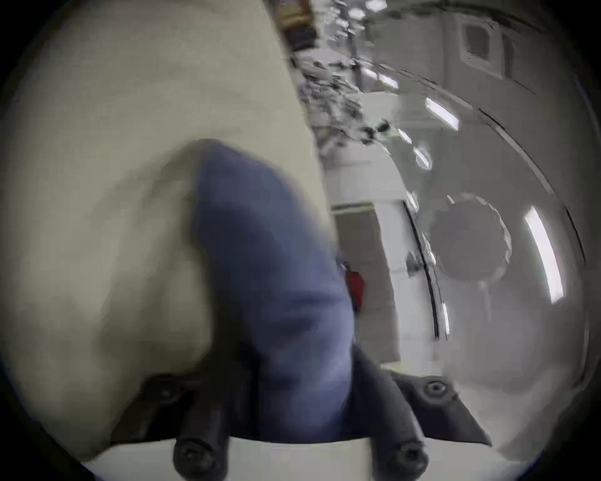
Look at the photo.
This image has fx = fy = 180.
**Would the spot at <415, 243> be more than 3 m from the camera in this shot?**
yes

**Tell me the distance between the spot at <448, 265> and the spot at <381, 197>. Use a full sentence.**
A straight line from the spot at <448, 265> to the spot at <381, 197> would be 1.86 m long.

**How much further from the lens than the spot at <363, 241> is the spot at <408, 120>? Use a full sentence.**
With the spot at <363, 241> set to zero depth, the spot at <408, 120> sits at 3.08 m.

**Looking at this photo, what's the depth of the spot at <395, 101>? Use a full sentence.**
The z-distance from the camera to the spot at <395, 101> is 3.96 m.

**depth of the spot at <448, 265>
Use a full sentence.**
The spot at <448, 265> has a depth from the camera of 1.19 m.

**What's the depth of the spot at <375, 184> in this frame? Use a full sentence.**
The distance between the camera and the spot at <375, 184> comes out to 2.92 m.

